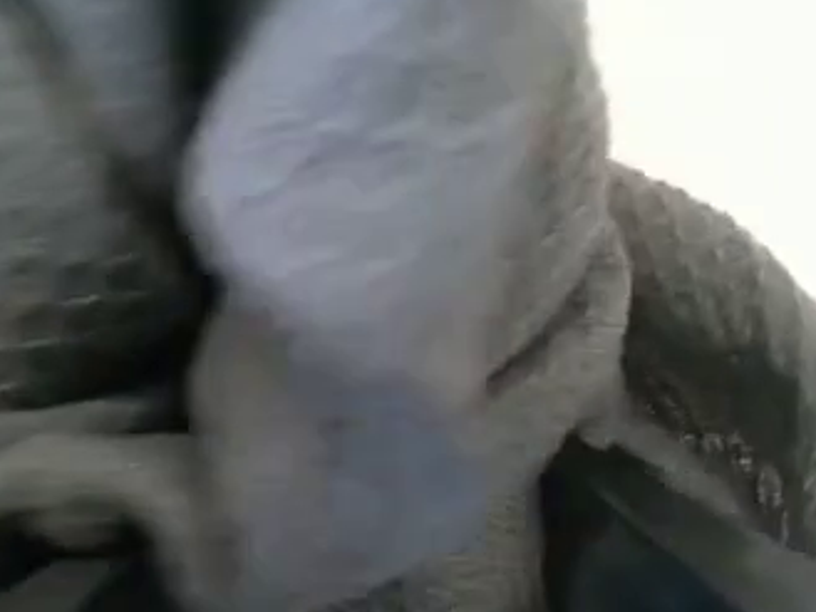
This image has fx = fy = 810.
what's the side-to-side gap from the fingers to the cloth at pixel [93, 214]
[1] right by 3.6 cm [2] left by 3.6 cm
[2] left by 3.6 cm

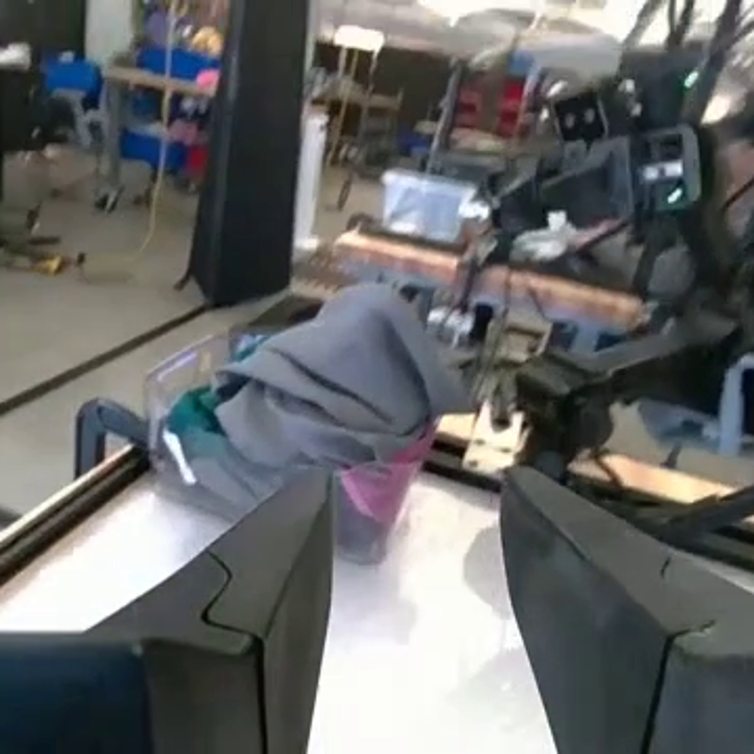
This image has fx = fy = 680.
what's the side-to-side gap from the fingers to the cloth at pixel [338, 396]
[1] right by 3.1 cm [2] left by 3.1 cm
[2] left by 3.1 cm

